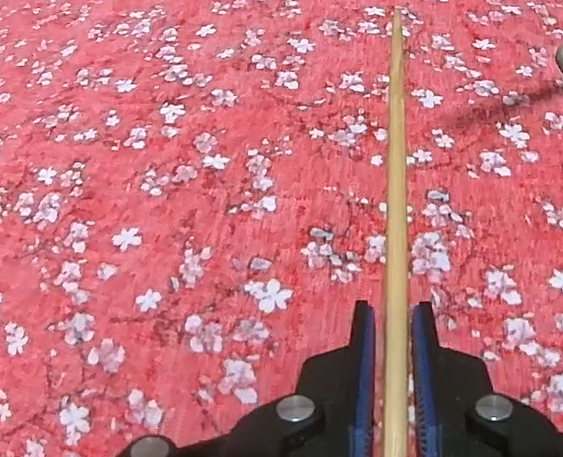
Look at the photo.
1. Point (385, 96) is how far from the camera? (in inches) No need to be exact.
approx. 8 in
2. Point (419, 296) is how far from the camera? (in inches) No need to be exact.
approx. 5 in
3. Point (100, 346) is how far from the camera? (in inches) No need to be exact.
approx. 5 in
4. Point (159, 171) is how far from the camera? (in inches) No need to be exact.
approx. 7 in
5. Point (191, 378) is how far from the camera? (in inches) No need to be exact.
approx. 5 in
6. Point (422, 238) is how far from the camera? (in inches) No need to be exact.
approx. 6 in
